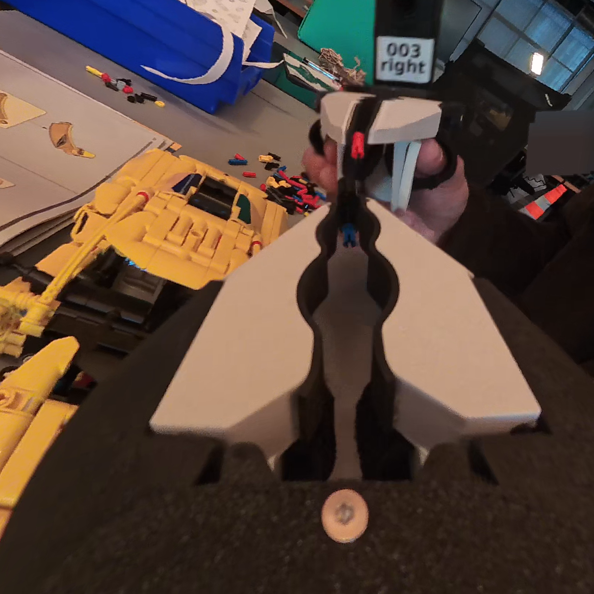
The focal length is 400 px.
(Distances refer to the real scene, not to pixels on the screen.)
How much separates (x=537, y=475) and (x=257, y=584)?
40 mm

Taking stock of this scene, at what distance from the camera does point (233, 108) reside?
1.759ft

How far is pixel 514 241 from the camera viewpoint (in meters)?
0.355

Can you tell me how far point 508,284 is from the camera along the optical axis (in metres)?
0.369

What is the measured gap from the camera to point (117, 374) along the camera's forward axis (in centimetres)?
8.1

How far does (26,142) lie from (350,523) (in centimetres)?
34.7

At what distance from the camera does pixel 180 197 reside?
231mm

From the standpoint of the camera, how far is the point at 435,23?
0.741 feet

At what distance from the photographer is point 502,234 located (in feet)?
1.146

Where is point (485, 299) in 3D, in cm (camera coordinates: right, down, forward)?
(4.3, 0.0, 8.5)

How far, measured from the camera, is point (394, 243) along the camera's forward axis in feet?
0.344

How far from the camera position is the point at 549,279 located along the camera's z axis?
35.2 centimetres

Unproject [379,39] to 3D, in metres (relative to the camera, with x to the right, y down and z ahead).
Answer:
(0.058, -0.179, 0.245)

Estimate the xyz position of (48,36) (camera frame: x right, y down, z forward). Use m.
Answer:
(-0.264, -0.287, 0.434)
